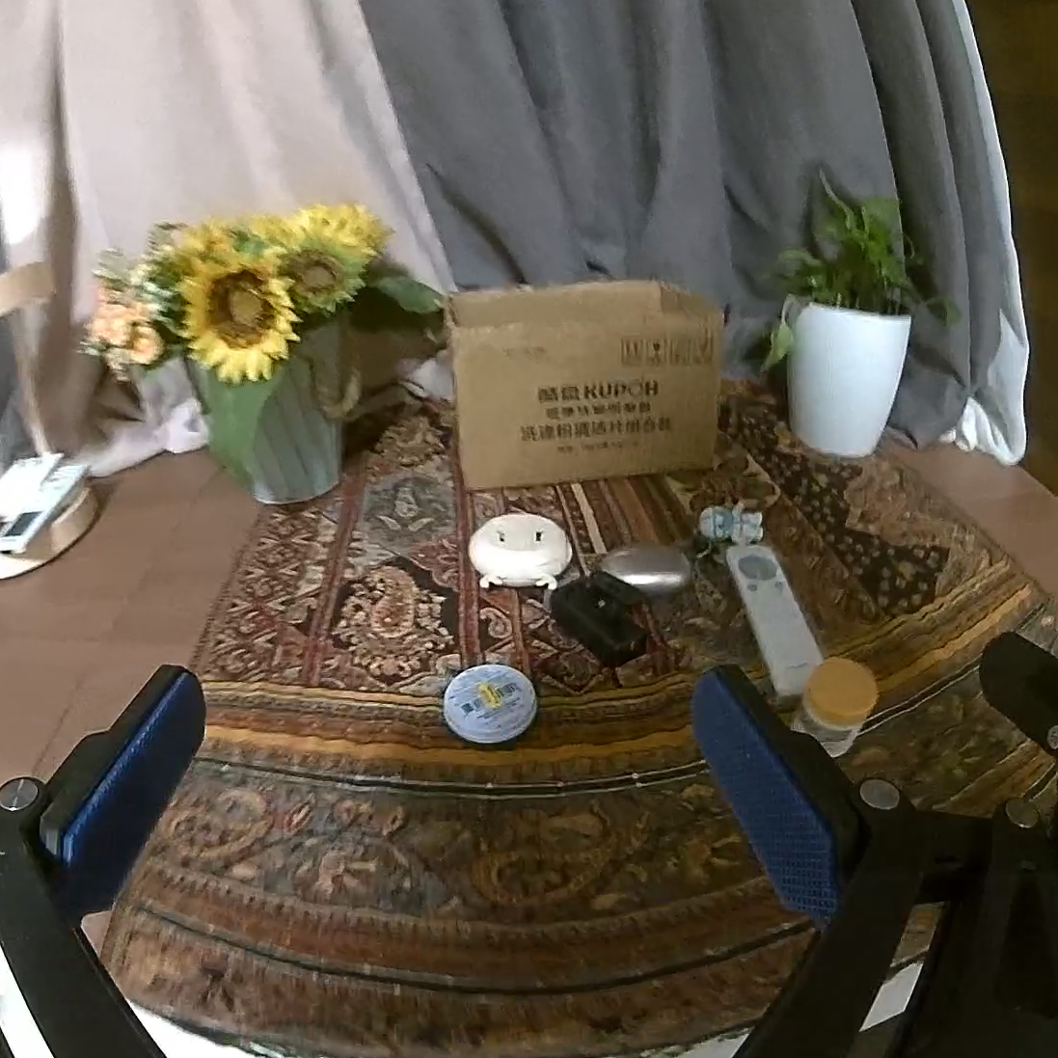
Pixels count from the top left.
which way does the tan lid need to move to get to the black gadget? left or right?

left

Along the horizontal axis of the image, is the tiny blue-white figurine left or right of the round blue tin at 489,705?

right

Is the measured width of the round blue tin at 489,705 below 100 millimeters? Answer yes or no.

yes

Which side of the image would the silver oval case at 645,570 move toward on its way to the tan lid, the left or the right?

right

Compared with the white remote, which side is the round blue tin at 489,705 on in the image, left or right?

left

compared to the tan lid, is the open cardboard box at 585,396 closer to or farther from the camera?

farther

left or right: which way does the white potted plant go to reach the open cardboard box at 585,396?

left

